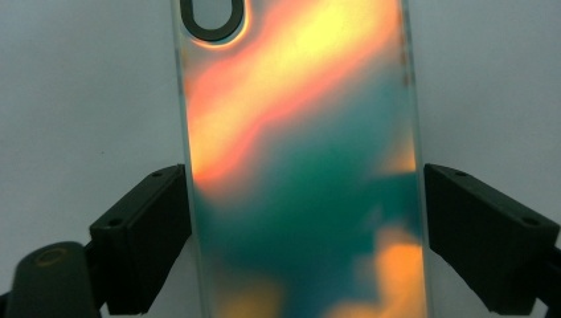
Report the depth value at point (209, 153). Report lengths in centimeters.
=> approximately 8.8 cm
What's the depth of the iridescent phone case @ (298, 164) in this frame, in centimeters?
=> approximately 8.7 cm
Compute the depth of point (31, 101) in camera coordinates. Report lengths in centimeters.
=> approximately 10.3 cm
